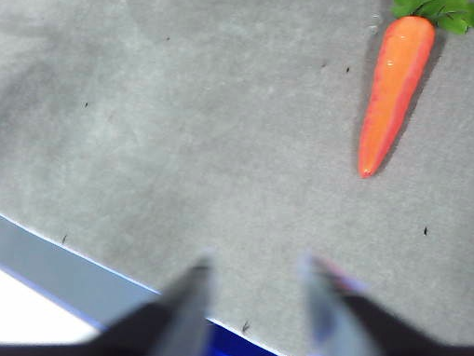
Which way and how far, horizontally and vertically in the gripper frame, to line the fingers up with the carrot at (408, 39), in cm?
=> Shift 12.2 cm right and 5.6 cm up.
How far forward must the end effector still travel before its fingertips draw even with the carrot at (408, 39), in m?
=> The carrot at (408, 39) is 0.248 m ahead.
